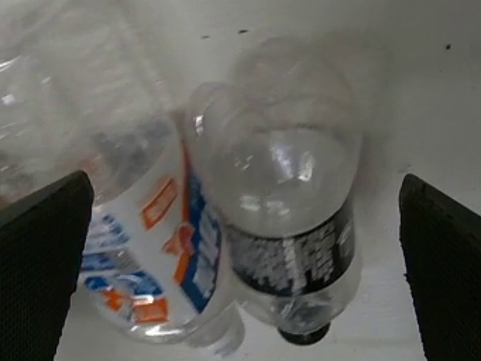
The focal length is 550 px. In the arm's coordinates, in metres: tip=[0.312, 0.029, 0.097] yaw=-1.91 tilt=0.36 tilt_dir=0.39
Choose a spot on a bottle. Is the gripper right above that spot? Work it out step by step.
Bottle: pixel (271, 134)
Where the gripper would land: (305, 42)
Offset right in the image ≈ -0.001 m
Offset up in the image ≈ -0.011 m
Image right, in the arm's axes = (cos(yaw), sin(yaw)) = (cos(-1.91), sin(-1.91)) = (-0.333, -0.943)
Image up, in the arm's axes = (-sin(yaw), cos(yaw)) = (0.943, -0.333)
Move = offset right × image right + offset up × image up = -0.001 × (-0.333, -0.943) + (-0.011) × (0.943, -0.333) = (-0.010, 0.005) m
Target = tip + move = (0.312, 0.029) + (-0.010, 0.005) = (0.302, 0.034) m
Distance to move = √((-0.010)² + 0.005²) = 0.011 m
Lined up (within 0.02 m)? 0.011 < 0.02, so yes
